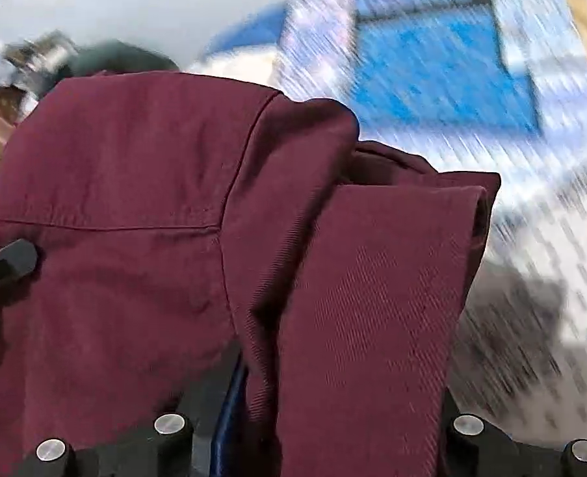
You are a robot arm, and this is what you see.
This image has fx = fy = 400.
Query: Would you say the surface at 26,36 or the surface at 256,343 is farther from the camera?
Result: surface at 26,36
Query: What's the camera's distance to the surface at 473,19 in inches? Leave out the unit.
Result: 18.9
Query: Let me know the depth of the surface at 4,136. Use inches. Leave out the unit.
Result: 60.0
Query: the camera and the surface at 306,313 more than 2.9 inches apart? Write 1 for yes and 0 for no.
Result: 1
